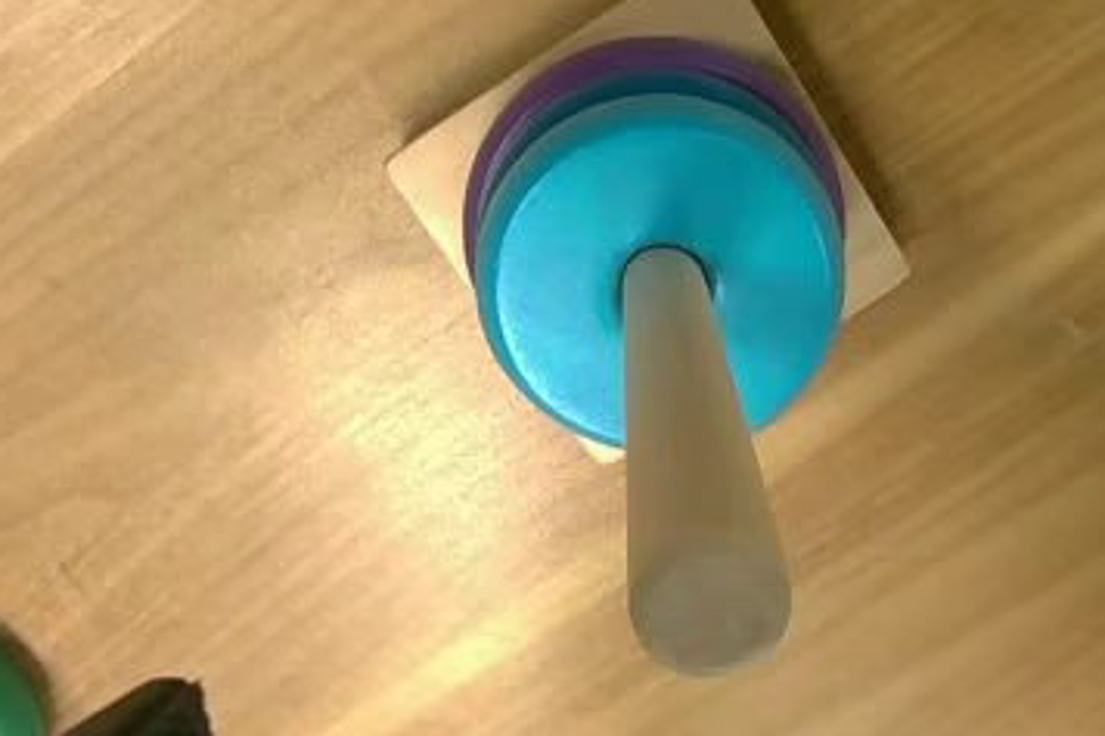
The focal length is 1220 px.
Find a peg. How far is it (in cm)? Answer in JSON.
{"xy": [703, 489], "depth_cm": 12.3}
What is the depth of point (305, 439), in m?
0.292
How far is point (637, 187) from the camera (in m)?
0.205
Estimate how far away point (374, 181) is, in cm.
27.6
